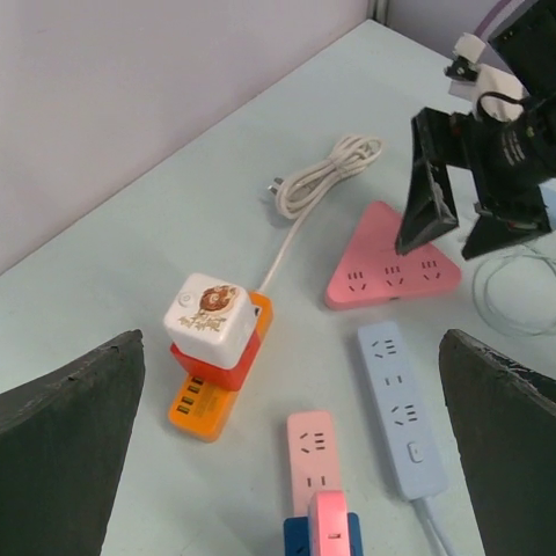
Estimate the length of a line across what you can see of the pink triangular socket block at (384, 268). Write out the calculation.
Physical size ~ 11.1 cm
Opposite edges: (345, 249), (436, 295)
Apparent size = sqrt((436 - 345)**2 + (295 - 249)**2) = 102 px
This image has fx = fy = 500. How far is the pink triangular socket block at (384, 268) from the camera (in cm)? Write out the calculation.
Distance from the camera = focal length * physical size / apparent size = 500 * 11.1 / 102 = 54.4 cm
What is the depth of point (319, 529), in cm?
27.6
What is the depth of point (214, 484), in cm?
47.7
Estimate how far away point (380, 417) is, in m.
0.480
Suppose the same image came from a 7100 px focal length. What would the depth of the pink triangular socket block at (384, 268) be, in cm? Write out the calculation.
Distance from the camera = focal length * physical size / apparent size = 7100 * 11.1 / 102 = 772.6 cm
